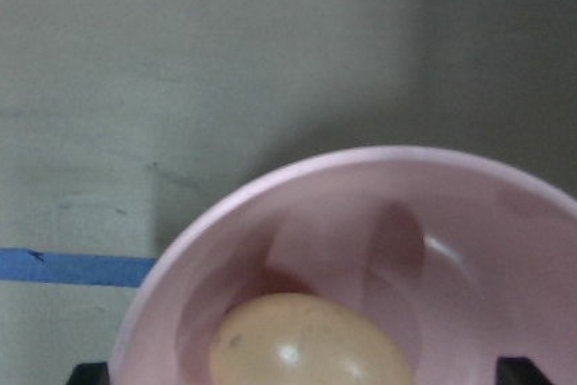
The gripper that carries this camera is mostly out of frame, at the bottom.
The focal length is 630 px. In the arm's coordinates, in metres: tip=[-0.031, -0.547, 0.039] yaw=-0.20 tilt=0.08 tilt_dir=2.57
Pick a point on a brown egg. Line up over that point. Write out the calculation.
Brown egg: pixel (306, 372)
Spot straight below the gripper: (297, 362)
Gap right in the picture ≈ 0.003 m
Gap up in the picture ≈ -0.003 m
Picture right, in the arm's axes = (cos(yaw), sin(yaw)) = (cos(-0.20), sin(-0.20)) = (0.980, -0.199)
Picture up, in the arm's axes = (-sin(yaw), cos(yaw)) = (0.199, 0.980)
Move = gap right × picture right + gap up × picture up = 0.003 × (0.980, -0.199) + (-0.003) × (0.199, 0.980) = (0.002, -0.004) m
New position = tip + move = (-0.031, -0.547) + (0.002, -0.004) = (-0.029, -0.551) m
Distance to move = √(0.002² + (-0.004)²) = 0.004 m
Lined up before moving (within 0.02 m)? 0.004 < 0.02, so yes
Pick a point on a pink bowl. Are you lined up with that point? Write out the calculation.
Pink bowl: pixel (467, 256)
Spot straight below the gripper: (297, 362)
Gap right in the picture ≈ 0.049 m
Gap up in the picture ≈ 0.023 m
Picture right, in the arm's axes = (cos(yaw), sin(yaw)) = (cos(-0.20), sin(-0.20)) = (0.980, -0.199)
Picture up, in the arm's axes = (-sin(yaw), cos(yaw)) = (0.199, 0.980)
Move = gap right × picture right + gap up × picture up = 0.049 × (0.980, -0.199) + 0.023 × (0.199, 0.980) = (0.053, 0.013) m
New position = tip + move = (-0.031, -0.547) + (0.053, 0.013) = (0.022, -0.534) m
Distance to move = √(0.053² + 0.013²) = 0.055 m
Lined up (within 0.02 m)? 0.055 ≥ 0.02, so no
